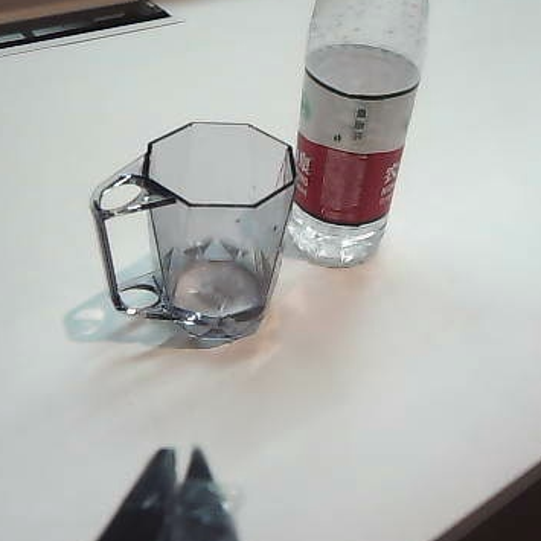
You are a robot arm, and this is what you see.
the bottle offset from gripper (L/R) (inches): right 2.7
Euclidean distance to the mug near x=212, y=182 from fingertips (inches): 11.5
TCP to the bottle along tool axis (inches): 11.4
